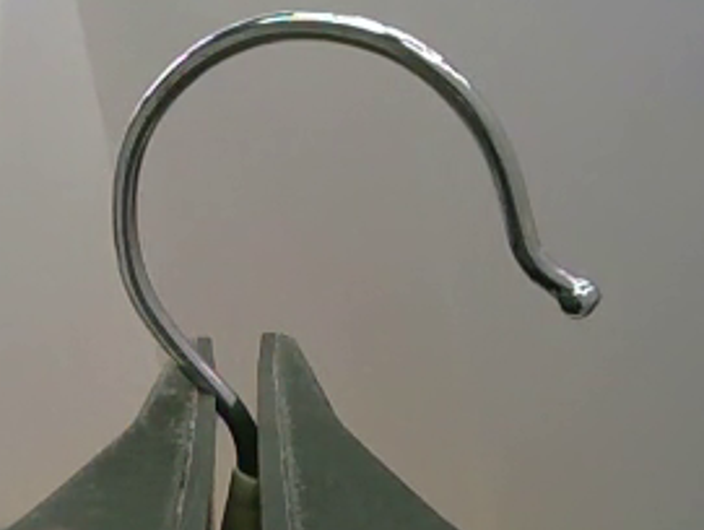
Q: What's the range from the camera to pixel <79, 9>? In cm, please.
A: Close to 105.9 centimetres.
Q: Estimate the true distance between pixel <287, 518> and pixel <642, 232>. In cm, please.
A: Estimated: 74.1 centimetres.
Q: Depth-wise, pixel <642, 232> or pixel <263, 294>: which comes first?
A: It's pixel <642, 232>.
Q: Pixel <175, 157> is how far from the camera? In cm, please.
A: 104.1 centimetres, roughly.
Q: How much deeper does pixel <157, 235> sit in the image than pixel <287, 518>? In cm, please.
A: That's about 100.5 centimetres.
